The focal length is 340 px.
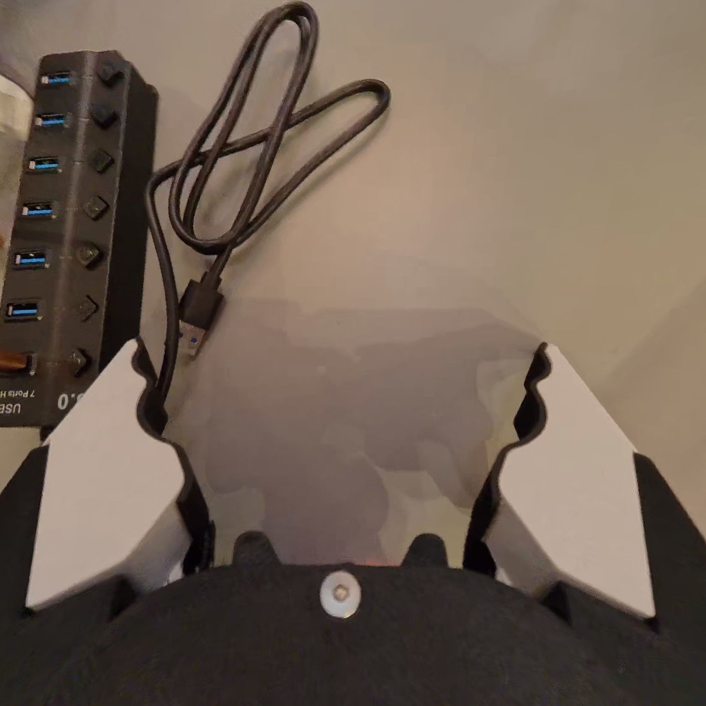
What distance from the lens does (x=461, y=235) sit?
6.10 inches

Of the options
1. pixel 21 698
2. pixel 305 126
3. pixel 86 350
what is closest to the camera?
pixel 21 698

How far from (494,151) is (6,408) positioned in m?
0.232

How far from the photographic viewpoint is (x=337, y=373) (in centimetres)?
14.5

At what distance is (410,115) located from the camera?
168 millimetres

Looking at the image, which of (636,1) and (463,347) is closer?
(463,347)

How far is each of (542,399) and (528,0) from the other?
0.209m

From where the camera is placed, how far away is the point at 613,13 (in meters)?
0.174

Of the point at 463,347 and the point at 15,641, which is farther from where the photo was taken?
the point at 463,347

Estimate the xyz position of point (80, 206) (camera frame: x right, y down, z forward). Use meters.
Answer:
(-0.117, -0.062, 0.141)

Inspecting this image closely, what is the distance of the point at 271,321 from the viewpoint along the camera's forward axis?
0.150m

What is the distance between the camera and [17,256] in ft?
0.447

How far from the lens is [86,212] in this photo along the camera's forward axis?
14.0 centimetres

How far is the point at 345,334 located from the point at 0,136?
0.215 meters

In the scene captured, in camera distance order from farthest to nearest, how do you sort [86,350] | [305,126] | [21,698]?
[305,126], [86,350], [21,698]

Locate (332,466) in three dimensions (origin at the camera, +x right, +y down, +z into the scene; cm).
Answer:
(-0.9, 4.6, 13.7)

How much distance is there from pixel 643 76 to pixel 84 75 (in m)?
0.258

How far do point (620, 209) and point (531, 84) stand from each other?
7.4 centimetres

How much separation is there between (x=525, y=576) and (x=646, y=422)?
0.111m

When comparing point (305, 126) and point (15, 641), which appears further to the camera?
point (305, 126)

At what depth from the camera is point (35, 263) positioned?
0.136 m

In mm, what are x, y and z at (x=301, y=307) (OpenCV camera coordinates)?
(-24, -20, 151)

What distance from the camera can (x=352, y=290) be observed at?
15.2 cm
